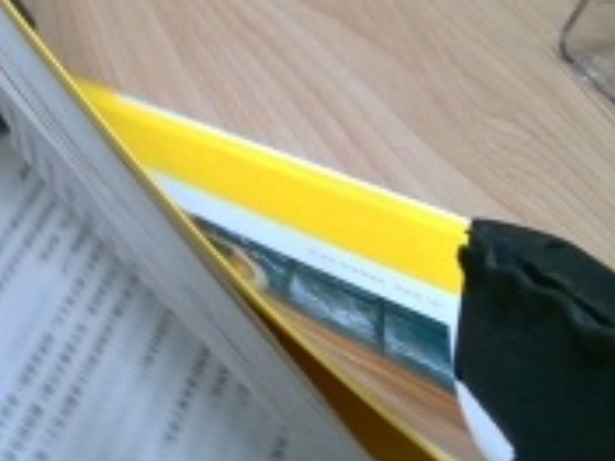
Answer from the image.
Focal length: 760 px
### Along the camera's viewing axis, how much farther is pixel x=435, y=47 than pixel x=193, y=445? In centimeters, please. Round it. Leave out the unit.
12

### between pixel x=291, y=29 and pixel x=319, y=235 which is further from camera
pixel x=291, y=29

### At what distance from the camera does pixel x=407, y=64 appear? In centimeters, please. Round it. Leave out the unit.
31

